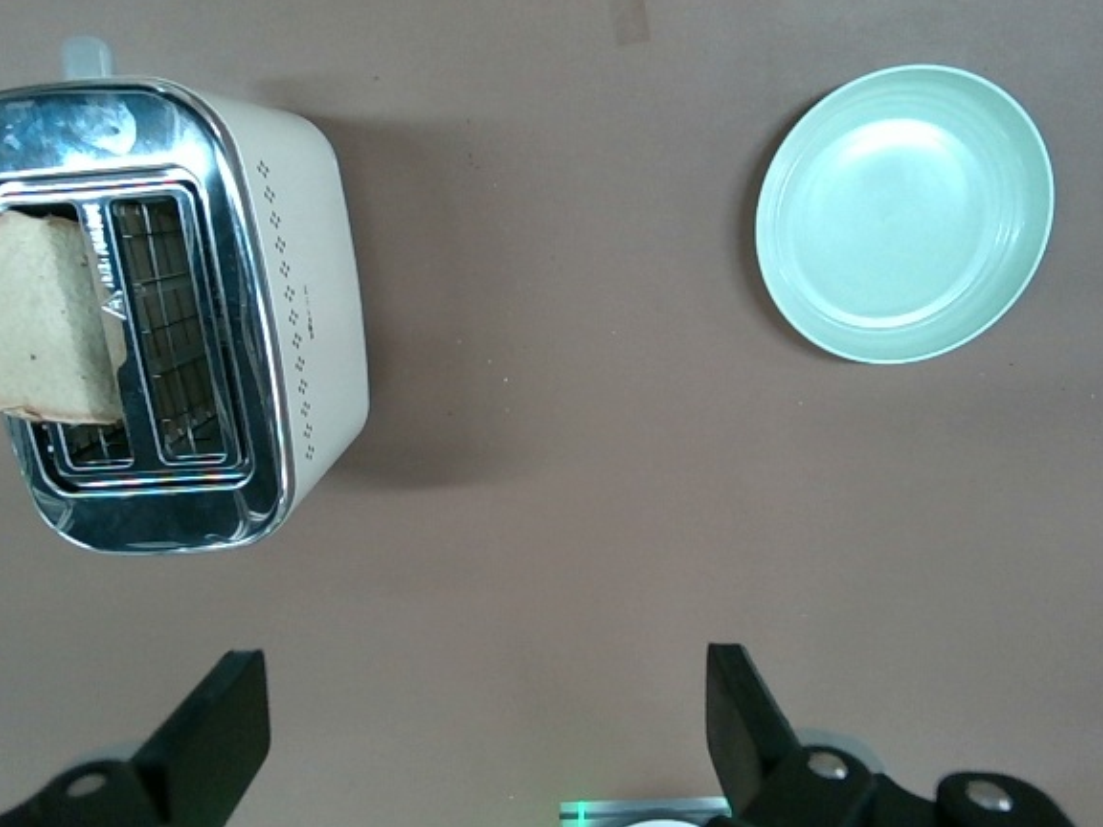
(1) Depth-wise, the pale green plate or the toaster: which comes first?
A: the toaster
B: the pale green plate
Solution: A: the toaster
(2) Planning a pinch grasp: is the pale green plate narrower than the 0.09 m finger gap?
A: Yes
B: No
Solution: B: No
